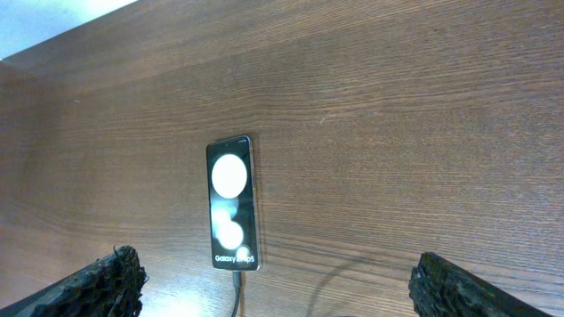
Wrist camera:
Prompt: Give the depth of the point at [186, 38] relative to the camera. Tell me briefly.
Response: Close to 17.5 in.

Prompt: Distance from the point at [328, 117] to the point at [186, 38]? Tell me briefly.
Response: Around 10.7 in, point to point.

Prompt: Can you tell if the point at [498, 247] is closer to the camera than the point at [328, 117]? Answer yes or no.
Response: yes

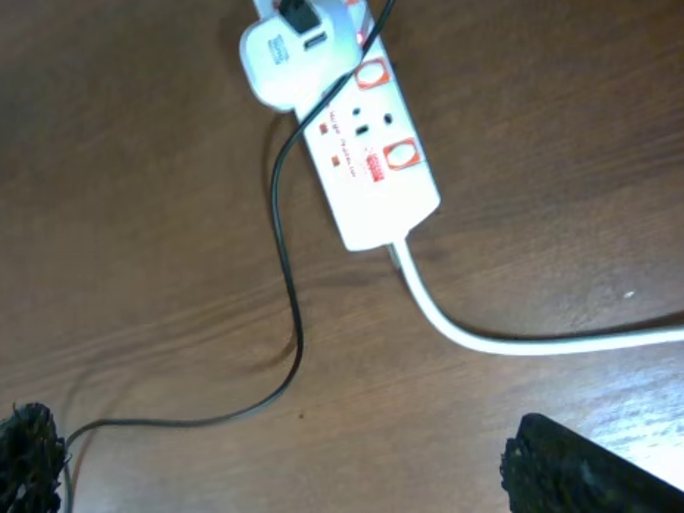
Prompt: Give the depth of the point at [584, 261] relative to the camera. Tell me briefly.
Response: Close to 12.6 in.

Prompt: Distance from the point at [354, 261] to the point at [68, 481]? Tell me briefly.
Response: Around 12.3 in, point to point.

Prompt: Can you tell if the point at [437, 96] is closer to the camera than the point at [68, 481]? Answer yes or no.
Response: yes

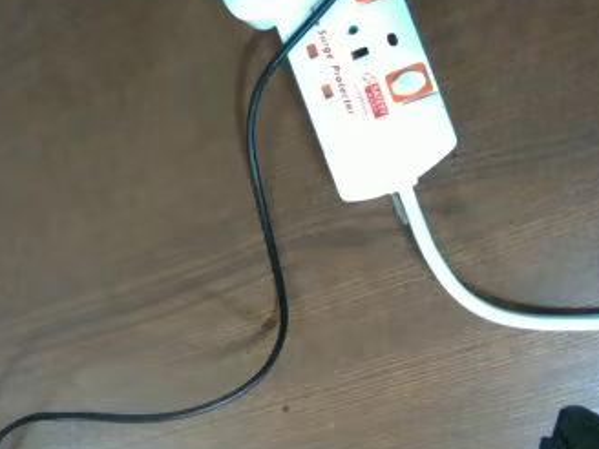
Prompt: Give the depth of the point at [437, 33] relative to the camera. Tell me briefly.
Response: Close to 12.6 in.

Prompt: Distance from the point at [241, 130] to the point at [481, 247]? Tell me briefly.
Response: Around 5.9 in, point to point.

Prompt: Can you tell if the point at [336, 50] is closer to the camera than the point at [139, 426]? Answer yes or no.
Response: yes

